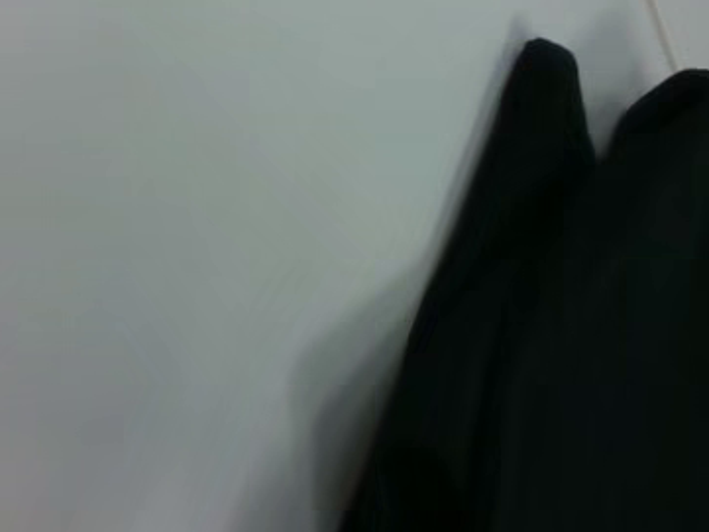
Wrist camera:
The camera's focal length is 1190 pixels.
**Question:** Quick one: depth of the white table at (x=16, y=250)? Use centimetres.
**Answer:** Roughly 15cm from the viewpoint.

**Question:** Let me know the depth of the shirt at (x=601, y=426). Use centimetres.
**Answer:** About 28cm from the camera.

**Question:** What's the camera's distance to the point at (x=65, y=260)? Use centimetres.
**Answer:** Looks like 16cm.

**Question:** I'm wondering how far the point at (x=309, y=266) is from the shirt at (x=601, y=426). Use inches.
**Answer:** I get 4in.

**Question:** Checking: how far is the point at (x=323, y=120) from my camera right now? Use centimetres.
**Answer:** It's about 21cm away.

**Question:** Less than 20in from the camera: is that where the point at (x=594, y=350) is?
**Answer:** Yes.

